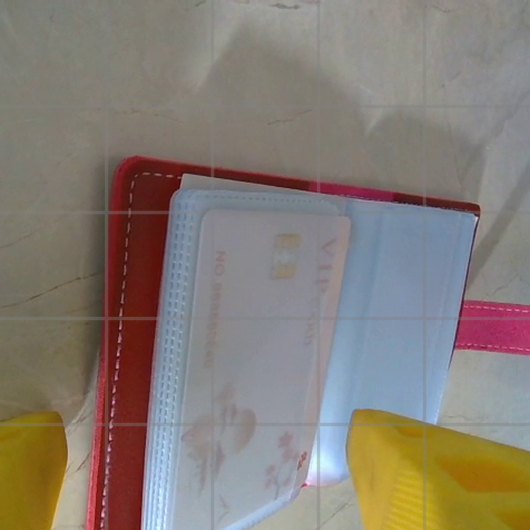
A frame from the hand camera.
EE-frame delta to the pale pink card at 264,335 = right by 0.6 in, up by 0.4 in, forward by 0.9 in
